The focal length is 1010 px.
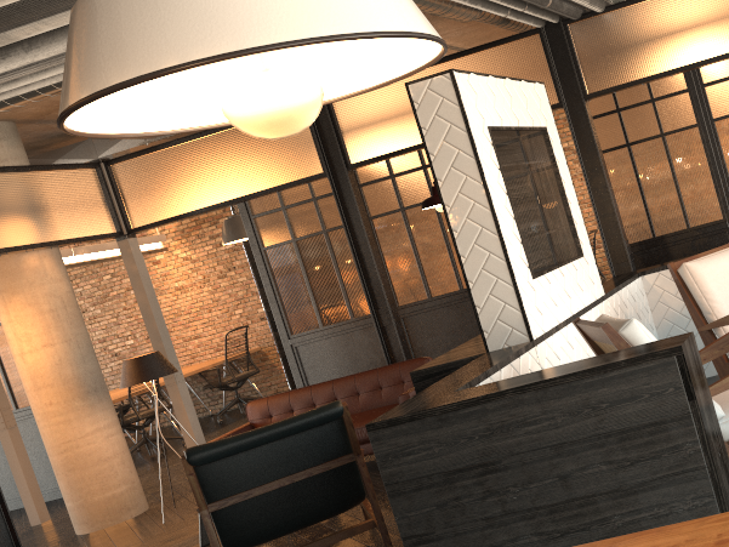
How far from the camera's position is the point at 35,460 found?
453 inches

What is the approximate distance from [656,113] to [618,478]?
18.0ft

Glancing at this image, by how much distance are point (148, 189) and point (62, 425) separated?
75.3 inches

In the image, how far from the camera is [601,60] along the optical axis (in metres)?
7.39

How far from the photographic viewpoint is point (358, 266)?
8484 mm

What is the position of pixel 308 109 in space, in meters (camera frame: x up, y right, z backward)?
(0.16, -0.05, -1.09)

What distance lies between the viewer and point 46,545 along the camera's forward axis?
8891 millimetres

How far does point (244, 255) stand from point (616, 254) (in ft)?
25.7

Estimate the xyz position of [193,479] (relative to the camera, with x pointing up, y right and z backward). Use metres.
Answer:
(-0.92, -0.70, -5.06)

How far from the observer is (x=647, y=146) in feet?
27.4

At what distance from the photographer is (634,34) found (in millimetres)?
7251

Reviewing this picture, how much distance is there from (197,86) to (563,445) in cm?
250

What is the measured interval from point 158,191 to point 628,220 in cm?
376

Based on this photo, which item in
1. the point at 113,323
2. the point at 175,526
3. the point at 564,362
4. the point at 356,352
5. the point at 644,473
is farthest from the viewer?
the point at 113,323

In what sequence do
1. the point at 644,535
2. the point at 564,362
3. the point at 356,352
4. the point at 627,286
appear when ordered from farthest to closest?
the point at 356,352
the point at 627,286
the point at 564,362
the point at 644,535

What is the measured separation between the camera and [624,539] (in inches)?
67.1

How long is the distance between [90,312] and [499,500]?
1279cm

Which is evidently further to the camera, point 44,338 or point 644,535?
point 44,338

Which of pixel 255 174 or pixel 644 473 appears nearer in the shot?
pixel 644 473

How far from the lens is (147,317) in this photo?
936cm

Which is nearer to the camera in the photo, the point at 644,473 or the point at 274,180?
the point at 644,473

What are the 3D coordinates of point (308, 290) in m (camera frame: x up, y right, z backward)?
(-0.15, -0.46, -9.95)

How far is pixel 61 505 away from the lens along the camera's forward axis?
1092 cm
